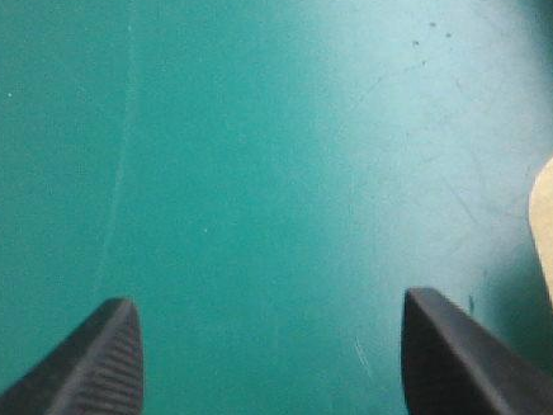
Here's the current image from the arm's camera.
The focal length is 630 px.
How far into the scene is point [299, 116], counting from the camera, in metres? 0.332 m
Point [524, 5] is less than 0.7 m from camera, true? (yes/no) Yes
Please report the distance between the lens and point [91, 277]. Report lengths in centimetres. 33.1 cm
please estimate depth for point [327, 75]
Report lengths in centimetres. 33.6 cm
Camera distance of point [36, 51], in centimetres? 38.1 cm
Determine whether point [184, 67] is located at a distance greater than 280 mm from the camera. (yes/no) Yes
